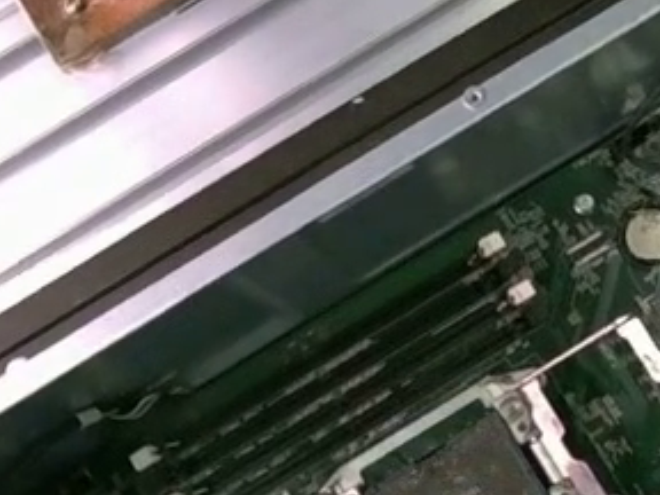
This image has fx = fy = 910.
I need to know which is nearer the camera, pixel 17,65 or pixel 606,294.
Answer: pixel 606,294
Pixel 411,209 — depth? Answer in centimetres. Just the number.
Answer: 28.7
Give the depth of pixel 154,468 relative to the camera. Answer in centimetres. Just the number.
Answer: 33.3
